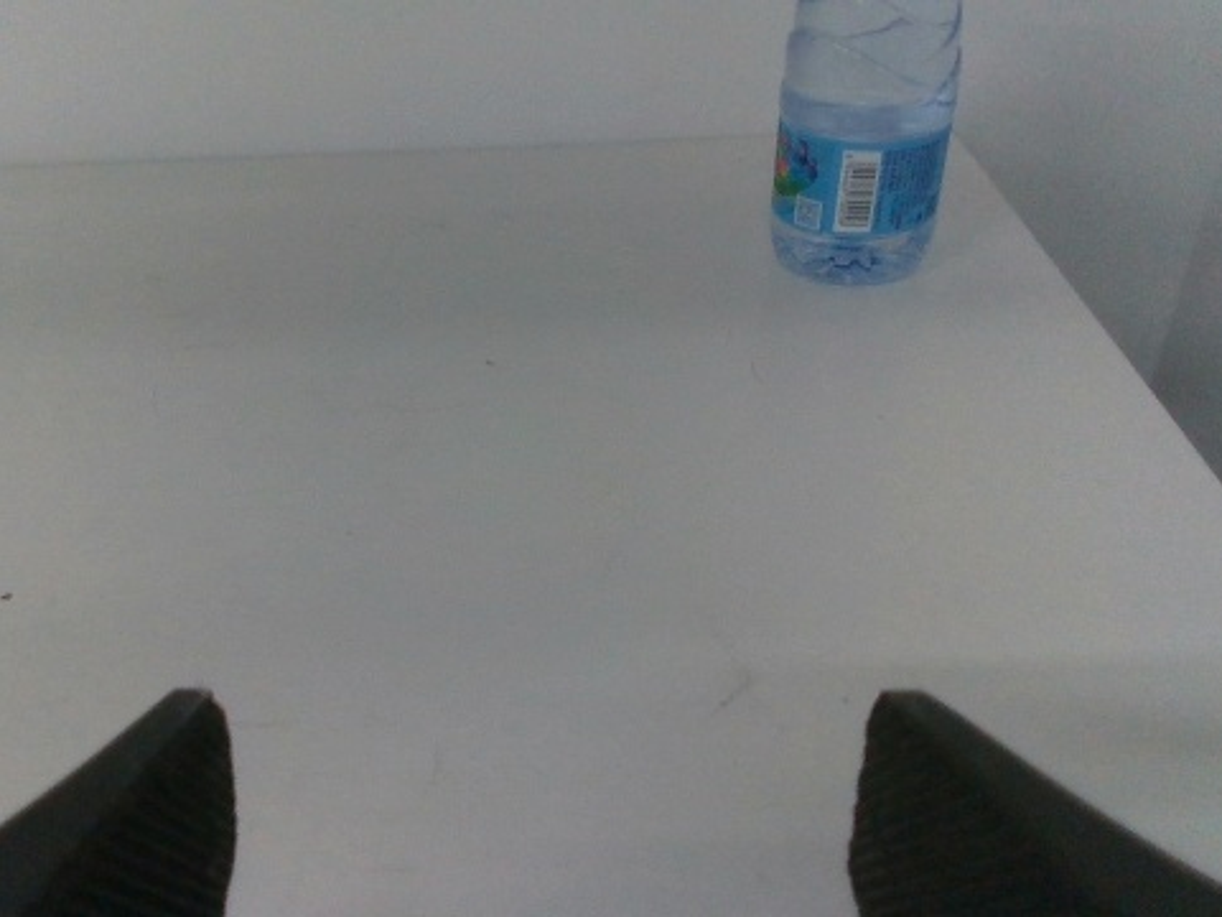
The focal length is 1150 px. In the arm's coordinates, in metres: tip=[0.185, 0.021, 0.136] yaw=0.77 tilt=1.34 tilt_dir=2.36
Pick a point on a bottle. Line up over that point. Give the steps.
Bottle: pixel (869, 141)
Spot straight below the gripper: below the picture
Gap right in the picture ≈ 0.131 m
Gap up in the picture ≈ 0.351 m
Picture right, in the arm's axes = (cos(yaw), sin(yaw)) = (cos(0.77), sin(0.77)) = (0.718, 0.696)
Picture up, in the arm's axes = (-sin(yaw), cos(yaw)) = (-0.696, 0.718)
Move = gap right · picture right + gap up · picture up = 0.131 · (0.718, 0.696) + 0.351 · (-0.696, 0.718) = (-0.150, 0.343) m
New position = tip + move = (0.185, 0.021) + (-0.150, 0.343) = (0.035, 0.364) m
Distance to move = √((-0.150)² + 0.343²) = 0.374 m
Already lined up (within 0.02 m)? 0.374 ≥ 0.02, so no
